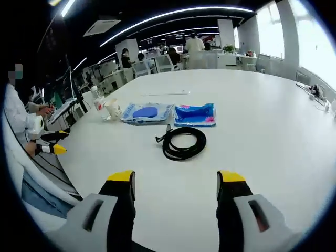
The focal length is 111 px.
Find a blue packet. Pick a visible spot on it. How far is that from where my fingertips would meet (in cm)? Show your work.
Where the fingertips would meet: pixel (183, 168), depth ≈ 12.8 cm
Blue packet: pixel (195, 114), depth ≈ 35.1 cm
Ahead = object depth - fingertip depth = 35.1 - 12.8 = 22.3 cm
Right of the fingertips ≈ 5.7 cm
Down from the fingertips ≈ -8.2 cm
Straight-line distance = sqrt(ahead^2 + right^2 + down^2) = sqrt(22.3^2 + 5.7^2 + (-8.2)^2) = 24.4 cm
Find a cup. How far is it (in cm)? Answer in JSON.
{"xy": [113, 109], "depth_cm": 41.9}
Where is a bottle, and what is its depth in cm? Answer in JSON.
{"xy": [99, 105], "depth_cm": 41.7}
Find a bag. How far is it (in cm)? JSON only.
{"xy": [147, 112], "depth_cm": 41.4}
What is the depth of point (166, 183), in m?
0.20
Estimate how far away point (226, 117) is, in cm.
33.1
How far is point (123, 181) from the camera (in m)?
0.08
